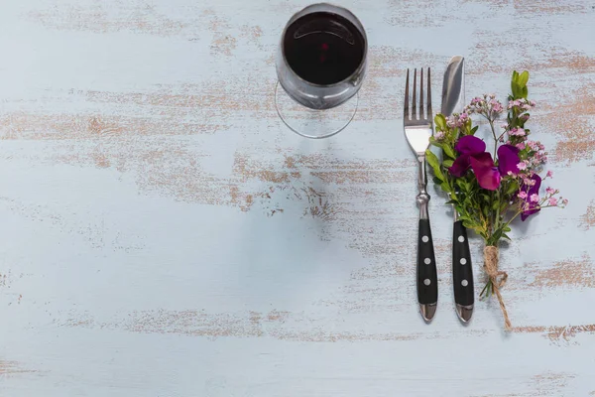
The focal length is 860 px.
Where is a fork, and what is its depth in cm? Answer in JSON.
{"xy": [418, 147], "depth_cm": 73.0}
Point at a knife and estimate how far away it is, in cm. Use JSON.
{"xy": [459, 230], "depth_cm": 71.5}
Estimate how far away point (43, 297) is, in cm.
72.2
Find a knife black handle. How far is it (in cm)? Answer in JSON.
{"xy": [461, 266], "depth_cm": 71.0}
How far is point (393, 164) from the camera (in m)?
0.737
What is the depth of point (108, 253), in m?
0.729
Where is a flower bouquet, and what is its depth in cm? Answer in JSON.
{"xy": [492, 174], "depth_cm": 69.3}
